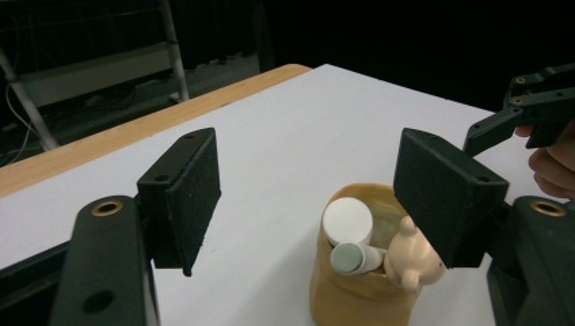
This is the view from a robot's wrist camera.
Input: Please tell me the depth of pixel (414, 146) as seen from the camera. [meters] Leave out the unit.
Output: 0.097
Input: Please tell me the depth of pixel (303, 181) as seen from the camera. [meters] Leave out the unit.
Output: 0.328
Input: Please tell me the depth of pixel (450, 114) as seen from the camera. [meters] Leave out the unit.
Output: 0.448
Input: Please tell me the depth of pixel (464, 98) as seen from the camera. [meters] Leave out the unit.
Output: 0.798
Input: Please tell me the depth of pixel (83, 15) as seen from the camera. [meters] Leave out the unit.
Output: 1.620
Input: Please tell me the depth of pixel (67, 46) as seen from the camera. [meters] Leave out the unit.
Output: 1.627
